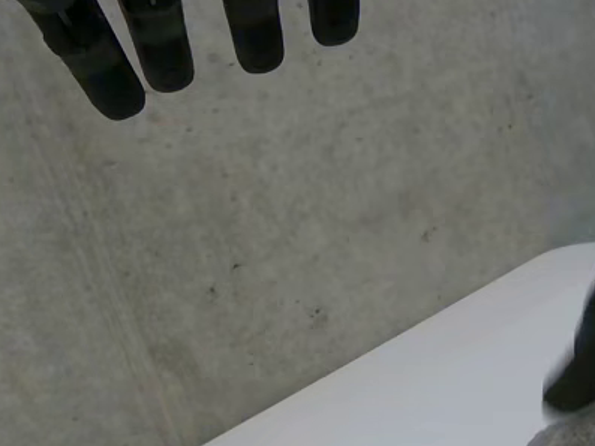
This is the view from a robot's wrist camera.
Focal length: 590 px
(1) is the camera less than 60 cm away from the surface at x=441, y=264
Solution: no
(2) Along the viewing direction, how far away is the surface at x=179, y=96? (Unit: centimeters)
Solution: 67.6 cm
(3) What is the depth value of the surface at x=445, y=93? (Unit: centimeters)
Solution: 85.7 cm
